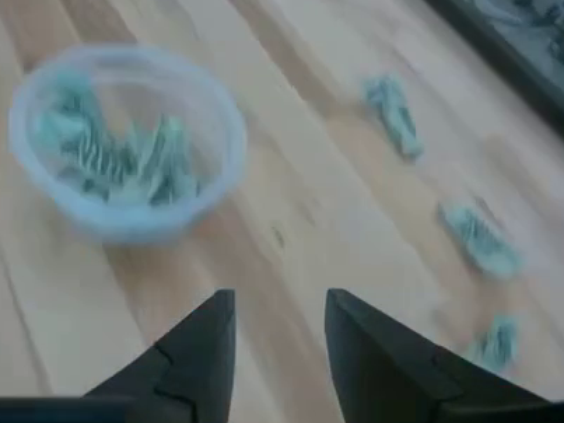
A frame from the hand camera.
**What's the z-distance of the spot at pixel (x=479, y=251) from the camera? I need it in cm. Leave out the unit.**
30.0

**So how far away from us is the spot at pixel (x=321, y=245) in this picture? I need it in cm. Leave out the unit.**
27.2

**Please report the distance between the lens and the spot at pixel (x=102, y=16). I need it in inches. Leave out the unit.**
12.6

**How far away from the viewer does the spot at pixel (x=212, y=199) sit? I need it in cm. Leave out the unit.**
19.9

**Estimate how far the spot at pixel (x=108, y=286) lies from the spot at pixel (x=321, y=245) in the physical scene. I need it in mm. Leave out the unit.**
123

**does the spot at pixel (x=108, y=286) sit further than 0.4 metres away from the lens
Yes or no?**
no

